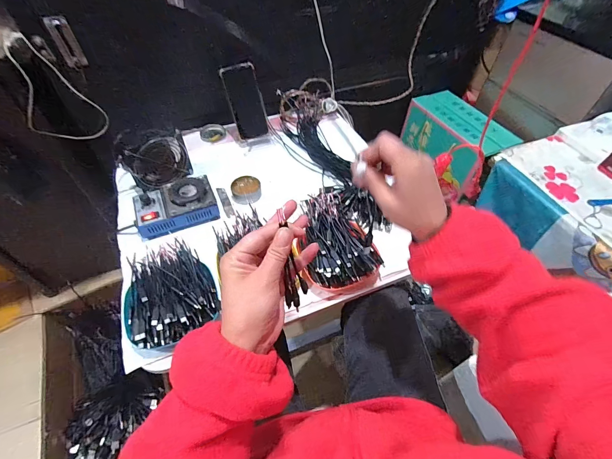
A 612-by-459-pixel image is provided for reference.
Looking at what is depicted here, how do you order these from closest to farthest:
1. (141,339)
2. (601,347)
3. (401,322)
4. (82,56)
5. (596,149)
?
1. (601,347)
2. (141,339)
3. (401,322)
4. (82,56)
5. (596,149)

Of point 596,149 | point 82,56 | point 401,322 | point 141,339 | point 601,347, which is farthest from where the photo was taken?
point 596,149

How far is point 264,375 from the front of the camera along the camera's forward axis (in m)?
0.279

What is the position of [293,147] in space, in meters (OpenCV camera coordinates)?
(-0.031, -0.206, 0.789)

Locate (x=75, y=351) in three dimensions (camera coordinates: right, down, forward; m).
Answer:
(-0.603, 0.318, 0.816)

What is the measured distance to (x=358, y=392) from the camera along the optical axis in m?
0.515

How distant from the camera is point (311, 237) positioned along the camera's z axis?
1.787ft

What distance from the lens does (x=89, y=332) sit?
0.845 meters

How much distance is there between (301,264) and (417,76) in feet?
3.013

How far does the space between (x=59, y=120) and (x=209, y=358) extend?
68.2 centimetres

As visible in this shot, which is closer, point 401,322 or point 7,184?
point 401,322

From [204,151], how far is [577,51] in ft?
3.107

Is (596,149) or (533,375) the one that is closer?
(533,375)

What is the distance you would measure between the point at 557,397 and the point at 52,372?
1.004 metres

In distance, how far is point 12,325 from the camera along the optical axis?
105.0 centimetres

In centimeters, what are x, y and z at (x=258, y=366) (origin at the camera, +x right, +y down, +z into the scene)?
(-4.2, 12.1, 27.6)

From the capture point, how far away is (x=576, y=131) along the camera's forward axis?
2.490 feet

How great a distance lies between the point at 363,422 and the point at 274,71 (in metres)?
0.793

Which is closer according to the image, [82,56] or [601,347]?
[601,347]

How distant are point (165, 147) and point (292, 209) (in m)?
0.437

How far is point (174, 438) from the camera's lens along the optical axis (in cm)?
26.7

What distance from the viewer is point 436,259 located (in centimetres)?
33.7

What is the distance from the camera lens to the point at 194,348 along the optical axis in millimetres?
287
